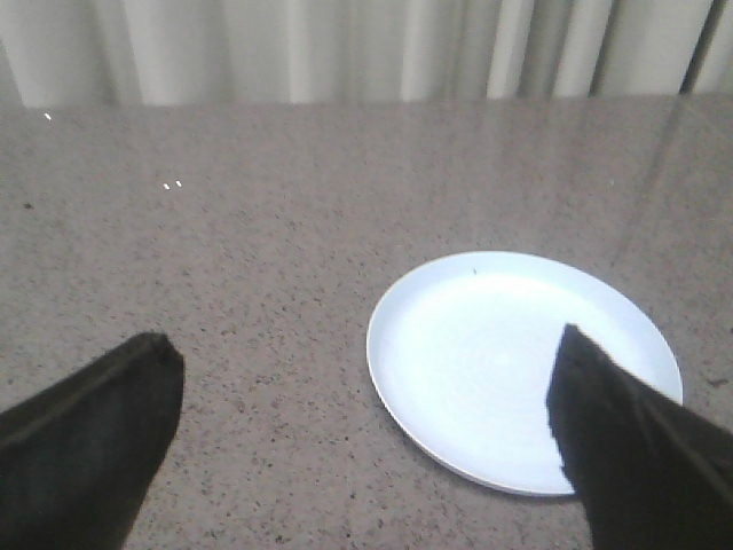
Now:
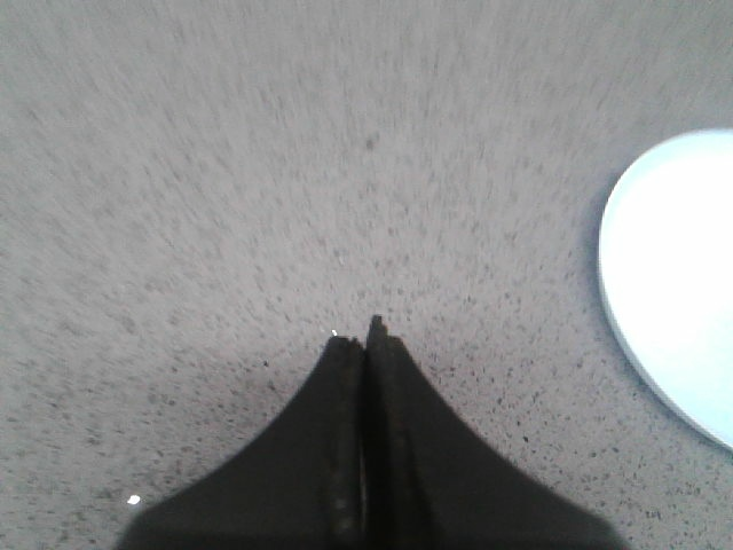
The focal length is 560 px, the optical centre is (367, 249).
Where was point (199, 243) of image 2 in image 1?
[299, 352]
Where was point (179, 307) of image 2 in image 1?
[282, 396]
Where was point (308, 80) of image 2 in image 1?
[383, 246]
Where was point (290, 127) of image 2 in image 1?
[369, 276]
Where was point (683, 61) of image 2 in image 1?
[682, 231]
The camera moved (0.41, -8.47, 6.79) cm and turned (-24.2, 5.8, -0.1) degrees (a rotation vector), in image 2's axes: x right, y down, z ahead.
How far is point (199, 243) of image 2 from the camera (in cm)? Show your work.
Same point in image 1: (299, 352)
Lens distortion: small
Without the rotation = (299, 352) rotated by (24.2, -5.8, 0.1) degrees = (238, 111)
Shift in y = 111 − 243 = -132 px
Pixels from centre = 111 − 249 = -138 px
Depth = (focal length × move down − pixels from centre × move ahead) ÷ shift = (560 × (-8.47) − (-138) × 6.79) ÷ (-132) = (-4743.2 − (-937.02)) ÷ (-132) = -3806.18 ÷ (-132) = 28.8 cm
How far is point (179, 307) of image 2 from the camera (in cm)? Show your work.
Same point in image 1: (282, 396)
Lens distortion: small
Without the rotation = (282, 396) rotated by (24.2, -5.8, 0.1) degrees = (224, 155)
Shift in y = 155 − 307 = -152 px
Pixels from centre = 155 − 249 = -94 px
Depth = (focal length × move down − pixels from centre × move ahead) ÷ shift = (560 × (-8.47) − (-94) × 6.79) ÷ (-152) = (-4743.2 − (-638.26)) ÷ (-152) = -4104.94 ÷ (-152) = 27.0 cm
